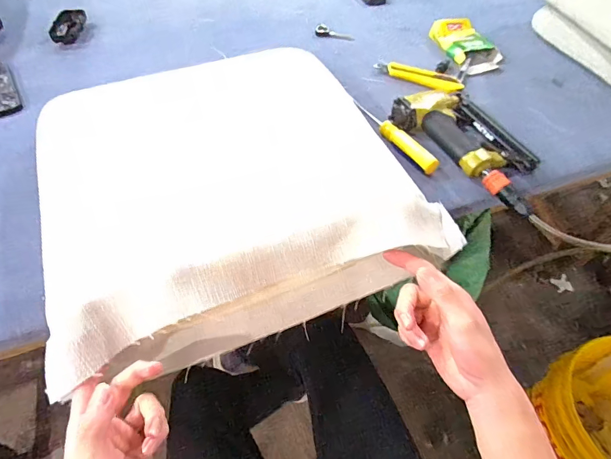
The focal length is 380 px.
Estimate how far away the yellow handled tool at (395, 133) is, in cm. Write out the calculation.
Opposite edges: (354, 99), (435, 171)
True size across the line of sight ≈ 16.8 cm
Size in pixels = sqrt((435 - 354)^2 + (171 - 99)^2) = 108 px
Distance = focal length * true size / size in pixels = 380 * 16.8 / 108 = 59.1 cm
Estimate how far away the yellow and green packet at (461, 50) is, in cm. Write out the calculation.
Opposite edges: (439, 19), (491, 70)
True size across the line of sight ≈ 14.5 cm
Size in pixels = sqrt((491 - 439)^2 + (70 - 19)^2) = 73 px
Distance = focal length * true size / size in pixels = 380 * 14.5 / 73 = 75.5 cm
